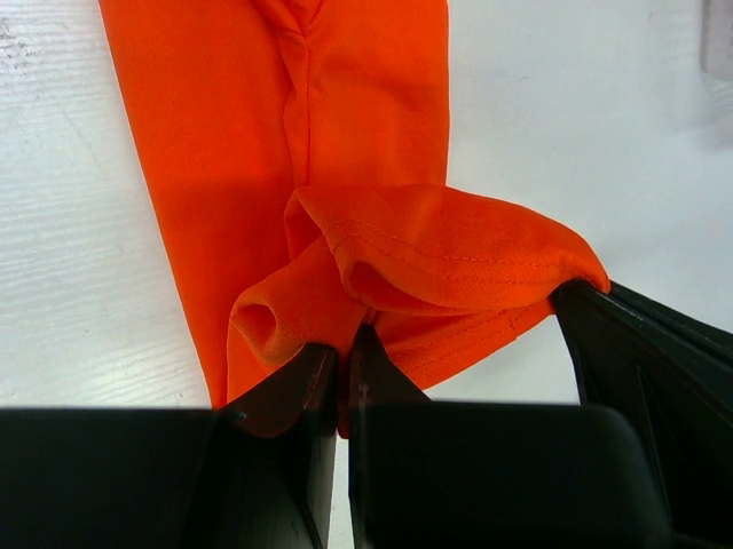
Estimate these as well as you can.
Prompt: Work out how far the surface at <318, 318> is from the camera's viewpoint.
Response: roughly 13 cm

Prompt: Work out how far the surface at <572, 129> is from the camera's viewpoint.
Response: roughly 31 cm

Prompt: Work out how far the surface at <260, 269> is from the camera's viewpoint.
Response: roughly 21 cm

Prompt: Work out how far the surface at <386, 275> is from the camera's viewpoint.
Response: roughly 13 cm

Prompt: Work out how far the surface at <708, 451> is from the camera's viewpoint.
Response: roughly 11 cm

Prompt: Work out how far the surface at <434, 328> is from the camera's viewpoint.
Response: roughly 15 cm

